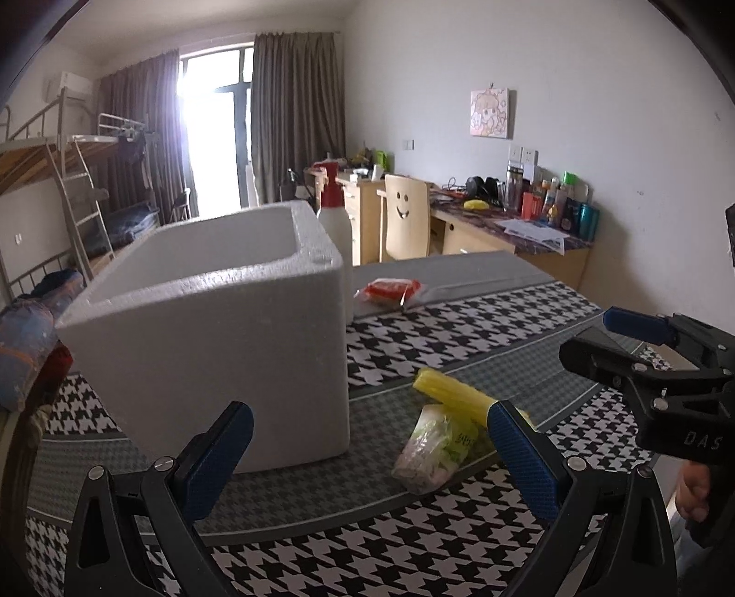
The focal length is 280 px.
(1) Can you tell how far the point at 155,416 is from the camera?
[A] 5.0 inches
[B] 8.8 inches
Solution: A
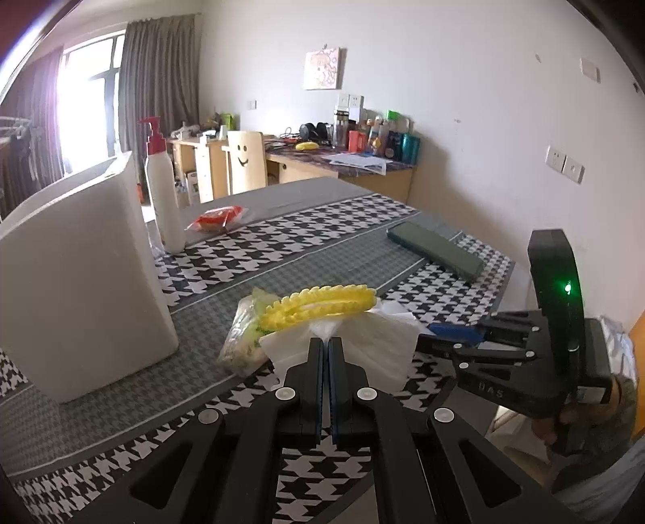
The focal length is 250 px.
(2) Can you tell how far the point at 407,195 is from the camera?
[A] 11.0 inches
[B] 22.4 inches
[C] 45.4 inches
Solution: C
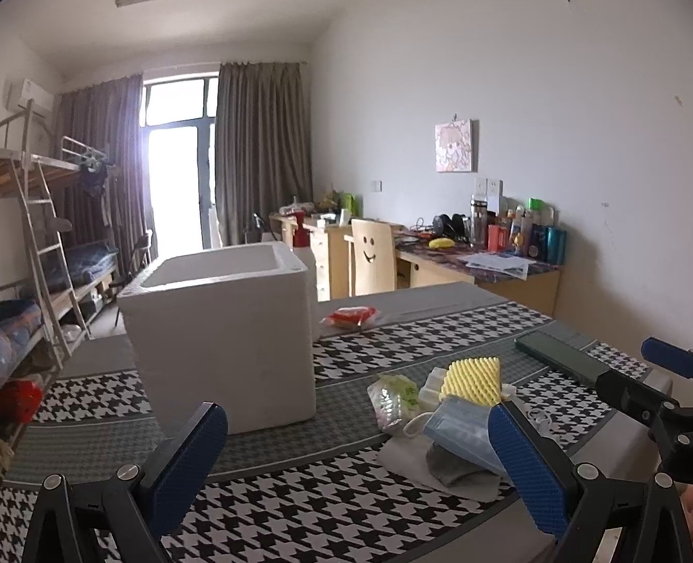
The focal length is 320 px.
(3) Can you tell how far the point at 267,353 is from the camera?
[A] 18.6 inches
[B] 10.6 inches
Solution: B
